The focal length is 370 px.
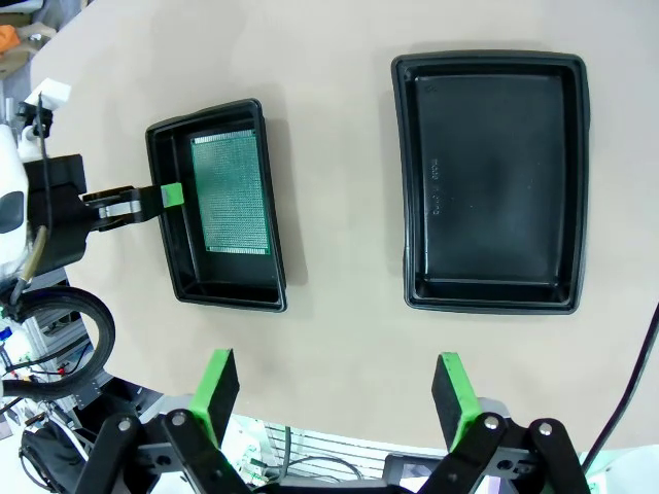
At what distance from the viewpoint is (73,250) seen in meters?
0.24

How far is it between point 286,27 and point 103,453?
12.53 inches

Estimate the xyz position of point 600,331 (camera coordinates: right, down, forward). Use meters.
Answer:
(0.240, 0.066, 0.258)

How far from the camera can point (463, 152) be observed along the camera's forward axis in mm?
258

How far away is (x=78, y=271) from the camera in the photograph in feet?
1.68

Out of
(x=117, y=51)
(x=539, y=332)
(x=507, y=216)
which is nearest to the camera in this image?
(x=507, y=216)

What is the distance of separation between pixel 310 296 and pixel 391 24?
255 millimetres

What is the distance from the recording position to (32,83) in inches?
16.73

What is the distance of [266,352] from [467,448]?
347 mm

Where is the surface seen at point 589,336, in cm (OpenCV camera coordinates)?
(23.1, 6.9, 26.4)

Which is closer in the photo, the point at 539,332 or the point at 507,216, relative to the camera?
the point at 507,216

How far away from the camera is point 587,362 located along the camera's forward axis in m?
0.27

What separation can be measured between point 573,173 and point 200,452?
0.891ft

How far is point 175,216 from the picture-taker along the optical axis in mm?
358

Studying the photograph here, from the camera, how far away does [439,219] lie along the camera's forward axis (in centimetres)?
28.1

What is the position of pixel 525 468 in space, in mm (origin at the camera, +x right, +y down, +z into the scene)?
(55, 59, 81)

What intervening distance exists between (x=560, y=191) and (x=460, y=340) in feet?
0.51

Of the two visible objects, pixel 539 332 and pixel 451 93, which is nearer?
pixel 451 93

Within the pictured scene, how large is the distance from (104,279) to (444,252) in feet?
1.56

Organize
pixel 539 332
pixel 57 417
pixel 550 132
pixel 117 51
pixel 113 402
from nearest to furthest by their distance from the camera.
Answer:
pixel 550 132, pixel 539 332, pixel 117 51, pixel 57 417, pixel 113 402

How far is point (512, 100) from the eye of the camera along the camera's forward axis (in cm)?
23.0

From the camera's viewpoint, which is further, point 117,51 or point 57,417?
point 57,417

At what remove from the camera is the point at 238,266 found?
1.222 feet
